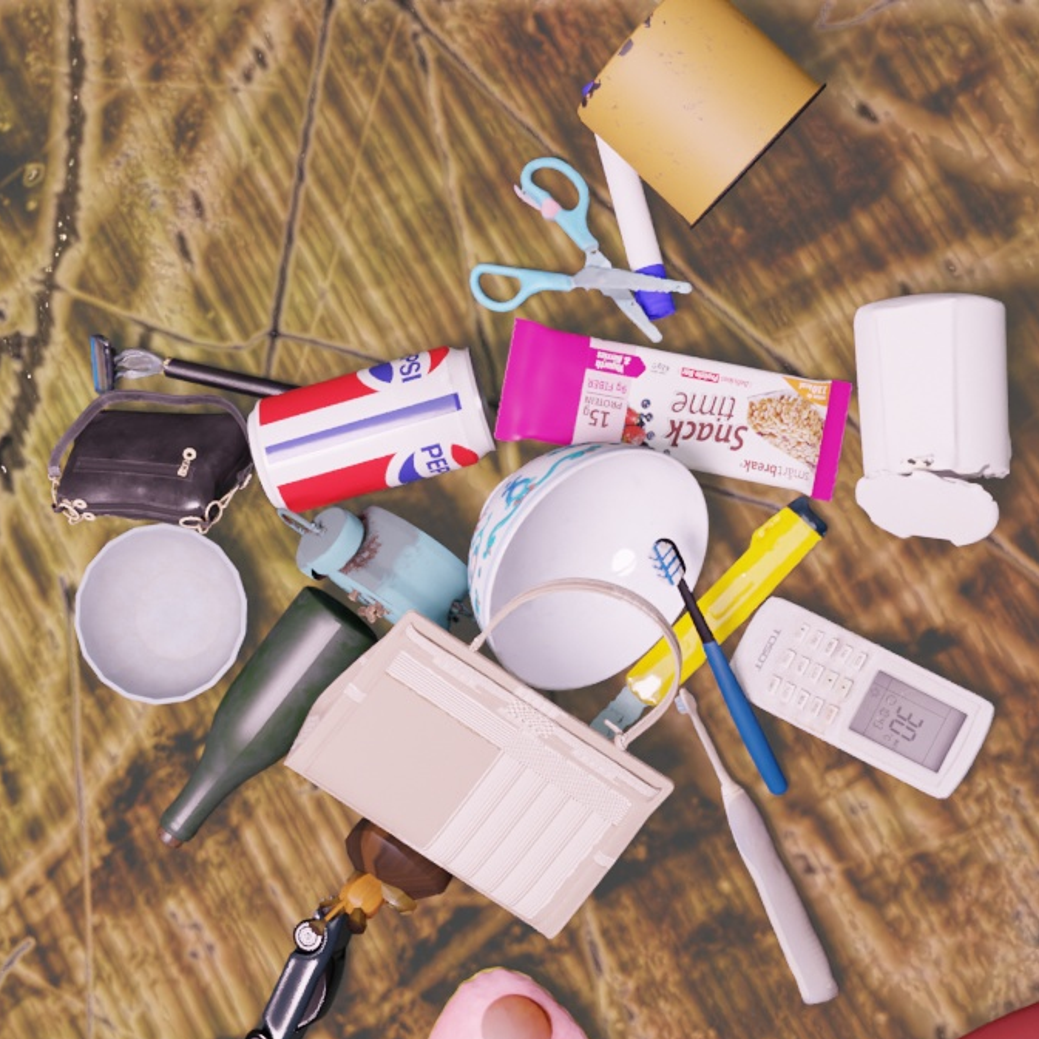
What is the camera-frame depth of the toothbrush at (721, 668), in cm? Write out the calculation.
Opposite edges: (656, 540), (784, 793)
Physical span across the view ≈ 15.5 cm
Span in pixels = √((784 − 656)² + (793 − 540)²) = 284 px
Focal length ≈ 1420 px
Depth = focal length × physical span ÷ span in pixels = 1420 × 15.5 ÷ 284 = 77.5 cm
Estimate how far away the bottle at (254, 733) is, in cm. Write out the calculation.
Opposite edges: (345, 606), (162, 840)
Physical span across the view ≈ 17.5 cm
Span in pixels = √((345 − 162)² + (840 − 606)²) = 297 px
Depth = focal length × physical span ÷ span in pixels = 1420 × 17.5 ÷ 297 = 83.7 cm
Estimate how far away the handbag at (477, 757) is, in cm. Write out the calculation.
Opposite edges: (351, 664), (630, 842)
Physical span across the view ≈ 17.2 cm
Span in pixels = √((630 − 351)² + (842 − 664)²) = 331 px
Depth = focal length × physical span ÷ span in pixels = 1420 × 17.2 ÷ 331 = 73.8 cm
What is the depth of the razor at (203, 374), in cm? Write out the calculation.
Opposite edges: (93, 380), (294, 385)
Physical span across the view ≈ 12.3 cm
Span in pixels = √((294 − 93)² + (385 − 380)²) = 201 px
Depth = focal length × physical span ÷ span in pixels = 1420 × 12.3 ÷ 201 = 86.9 cm
